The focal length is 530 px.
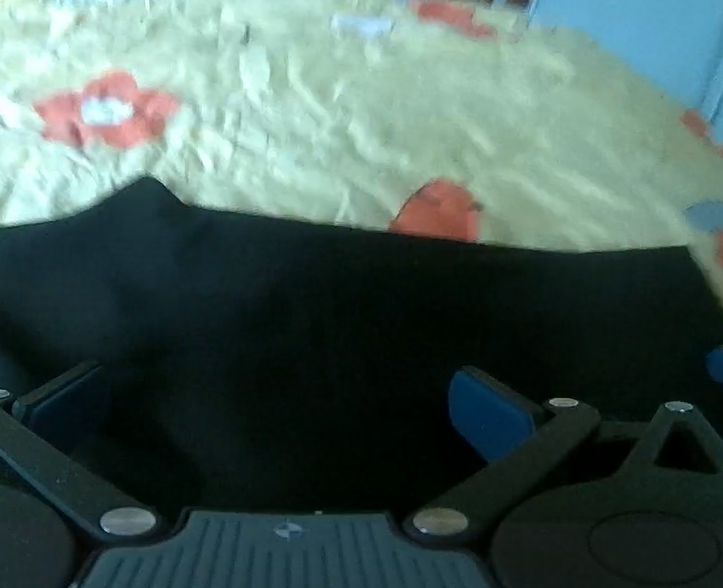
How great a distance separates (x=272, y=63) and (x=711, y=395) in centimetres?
35.6

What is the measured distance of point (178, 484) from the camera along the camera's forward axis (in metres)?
0.14

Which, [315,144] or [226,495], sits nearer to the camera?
[226,495]

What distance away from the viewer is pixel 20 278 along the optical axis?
0.564 feet

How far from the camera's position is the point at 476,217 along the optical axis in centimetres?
27.7

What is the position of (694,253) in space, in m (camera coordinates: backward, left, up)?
(-0.296, -0.216, 0.020)

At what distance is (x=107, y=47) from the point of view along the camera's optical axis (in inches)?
13.74

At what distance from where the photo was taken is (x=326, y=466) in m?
0.16

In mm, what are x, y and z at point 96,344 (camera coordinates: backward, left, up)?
(-167, 90, -19)

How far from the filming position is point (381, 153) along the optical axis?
1.002ft

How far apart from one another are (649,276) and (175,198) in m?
0.25

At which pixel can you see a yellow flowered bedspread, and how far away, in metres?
(293,98), 0.334 metres

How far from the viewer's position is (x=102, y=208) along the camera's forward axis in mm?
203

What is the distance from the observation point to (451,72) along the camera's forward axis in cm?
41.8

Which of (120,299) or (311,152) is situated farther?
(311,152)

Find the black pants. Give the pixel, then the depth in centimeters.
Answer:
[293,306], 20.0 centimeters

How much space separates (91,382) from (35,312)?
0.07 m

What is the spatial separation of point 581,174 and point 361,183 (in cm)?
16.6

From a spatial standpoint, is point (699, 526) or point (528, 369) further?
point (528, 369)
